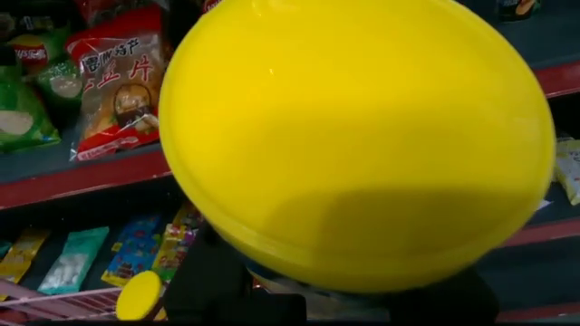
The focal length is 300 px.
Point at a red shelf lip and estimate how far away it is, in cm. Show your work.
Pixel: (140, 167)
Endpoints: (80, 167), (85, 192)
Size in pixels = sqrt((85 - 80)^2 + (192 - 167)^2) = 25 px
True size ≈ 4.1 cm
Distance from the camera = focal length * true size / size in pixels = 300 * 4.1 / 25 = 49.2 cm
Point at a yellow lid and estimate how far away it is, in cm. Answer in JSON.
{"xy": [138, 299], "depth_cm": 40.2}
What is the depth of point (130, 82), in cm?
47.6
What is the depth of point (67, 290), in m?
0.765
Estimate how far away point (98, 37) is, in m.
0.531
